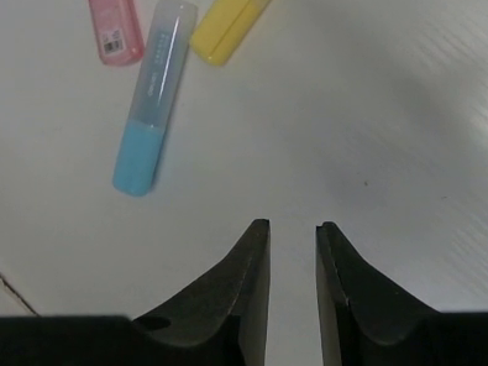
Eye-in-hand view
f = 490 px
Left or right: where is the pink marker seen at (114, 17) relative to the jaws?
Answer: left
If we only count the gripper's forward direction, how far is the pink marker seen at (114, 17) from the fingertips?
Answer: 176 mm
